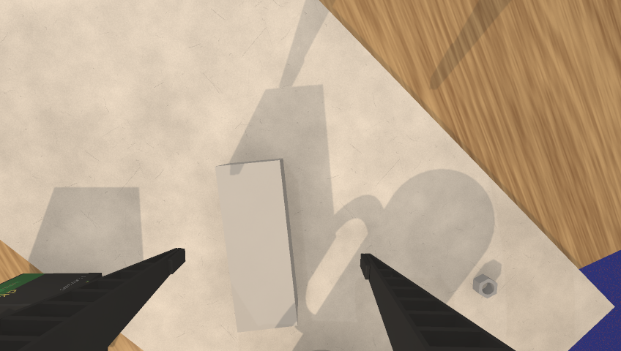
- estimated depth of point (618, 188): 232 millimetres
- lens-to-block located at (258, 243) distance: 186 millimetres
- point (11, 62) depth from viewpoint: 199 millimetres
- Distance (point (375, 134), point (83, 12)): 243 millimetres
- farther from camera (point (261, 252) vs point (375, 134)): point (375, 134)
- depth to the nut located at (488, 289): 231 millimetres
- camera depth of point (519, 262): 233 millimetres
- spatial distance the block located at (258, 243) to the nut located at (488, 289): 206 millimetres
